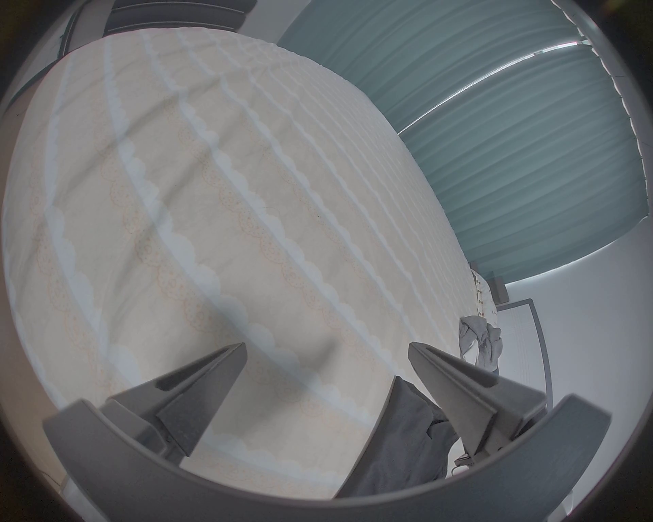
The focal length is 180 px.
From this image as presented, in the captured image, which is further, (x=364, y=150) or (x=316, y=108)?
(x=364, y=150)

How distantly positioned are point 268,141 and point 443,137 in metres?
1.50

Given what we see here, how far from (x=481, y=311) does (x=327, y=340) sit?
1.23m

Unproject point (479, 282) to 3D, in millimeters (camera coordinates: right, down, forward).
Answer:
(1143, 163, 1053)

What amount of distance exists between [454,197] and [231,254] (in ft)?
5.42

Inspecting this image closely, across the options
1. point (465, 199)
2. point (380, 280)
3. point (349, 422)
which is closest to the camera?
point (349, 422)

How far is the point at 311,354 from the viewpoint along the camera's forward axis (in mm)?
143

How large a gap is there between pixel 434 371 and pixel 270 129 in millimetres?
285

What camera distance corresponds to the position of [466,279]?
830mm

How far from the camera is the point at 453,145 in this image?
3.295 ft

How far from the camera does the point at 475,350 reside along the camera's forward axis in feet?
1.37

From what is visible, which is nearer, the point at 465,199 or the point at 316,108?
the point at 316,108

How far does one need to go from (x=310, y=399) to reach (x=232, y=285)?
0.378ft

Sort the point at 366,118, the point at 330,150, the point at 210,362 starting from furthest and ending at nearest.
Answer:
the point at 366,118, the point at 330,150, the point at 210,362

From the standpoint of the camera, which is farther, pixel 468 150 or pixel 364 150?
pixel 468 150

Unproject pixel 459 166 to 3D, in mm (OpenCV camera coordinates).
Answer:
(1041, -735, 1063)

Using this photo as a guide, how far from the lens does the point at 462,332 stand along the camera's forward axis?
0.47m

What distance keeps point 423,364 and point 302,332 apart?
0.10m

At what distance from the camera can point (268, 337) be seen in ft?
0.41

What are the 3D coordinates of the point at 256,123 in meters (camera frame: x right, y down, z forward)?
(-0.088, -0.175, 0.180)

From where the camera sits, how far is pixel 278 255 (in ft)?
0.51

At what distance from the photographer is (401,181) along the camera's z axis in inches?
19.50

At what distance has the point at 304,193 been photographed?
19.9 cm
